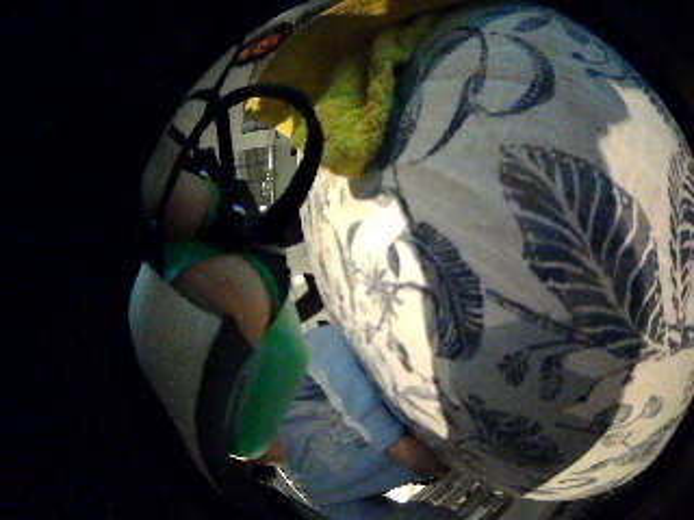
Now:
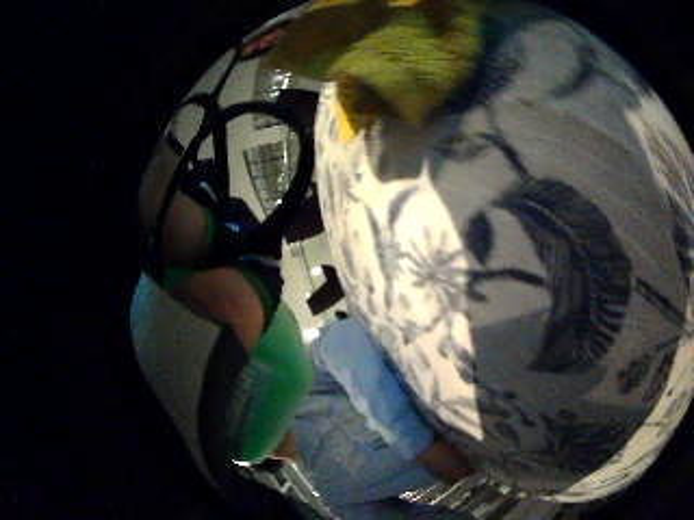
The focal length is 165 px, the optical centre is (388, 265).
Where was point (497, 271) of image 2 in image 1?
[406, 284]
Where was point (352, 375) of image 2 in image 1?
[328, 376]
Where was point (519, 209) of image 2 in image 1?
[409, 242]
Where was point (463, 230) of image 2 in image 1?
[386, 254]
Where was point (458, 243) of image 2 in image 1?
[385, 263]
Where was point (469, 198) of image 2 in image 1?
[387, 232]
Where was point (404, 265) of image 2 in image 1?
[359, 278]
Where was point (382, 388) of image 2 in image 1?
[353, 386]
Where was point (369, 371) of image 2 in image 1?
[342, 371]
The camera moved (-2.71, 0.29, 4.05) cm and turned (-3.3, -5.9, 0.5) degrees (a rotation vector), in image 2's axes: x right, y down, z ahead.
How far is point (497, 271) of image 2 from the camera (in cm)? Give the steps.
Same point in image 1: (406, 284)
Lens distortion: too large to triangulate
Depth by eye: about 6.6 cm
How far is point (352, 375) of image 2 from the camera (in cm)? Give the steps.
Same point in image 1: (328, 376)
Lens distortion: too large to triangulate
Depth by eye: about 27.7 cm
